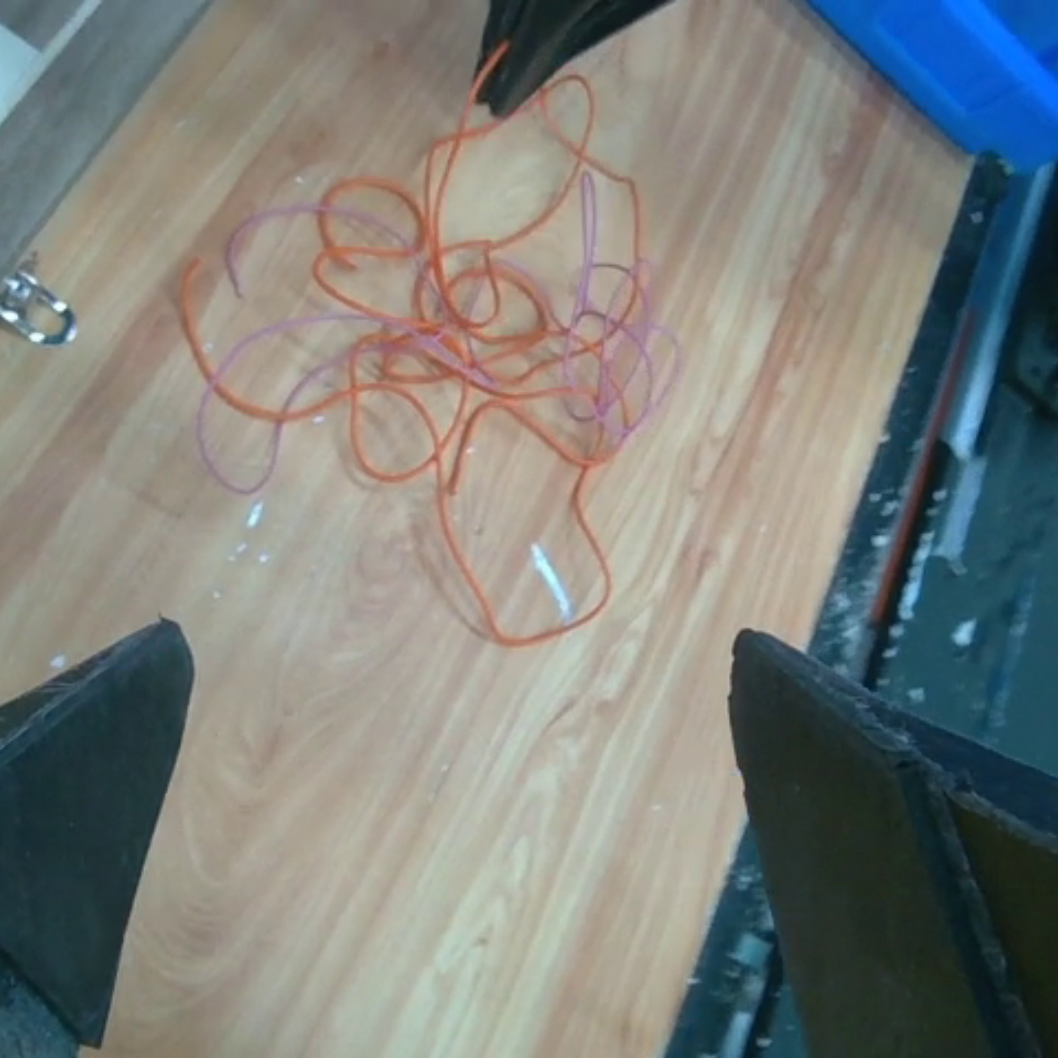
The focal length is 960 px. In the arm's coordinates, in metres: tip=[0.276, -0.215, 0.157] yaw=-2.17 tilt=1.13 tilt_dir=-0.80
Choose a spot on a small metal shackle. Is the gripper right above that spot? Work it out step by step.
Small metal shackle: at (34, 311)
Spot straight below the gripper: (259, 687)
Gap right in the picture ≈ -0.072 m
Gap up in the picture ≈ 0.106 m
Picture right, in the arm's axes = (cos(yaw), sin(yaw)) = (cos(-2.17), sin(-2.17)) = (-0.564, -0.826)
Picture up, in the arm's axes = (-sin(yaw), cos(yaw)) = (0.826, -0.564)
Move = gap right × picture right + gap up × picture up = -0.072 × (-0.564, -0.826) + 0.106 × (0.826, -0.564) = (0.128, 0.000) m
New position = tip + move = (0.276, -0.215) + (0.128, 0.000) = (0.404, -0.215) m
Distance to move = √(0.128² + 0.000²) = 0.128 m
Lined up (within 0.02 m)? 0.128 ≥ 0.02, so no
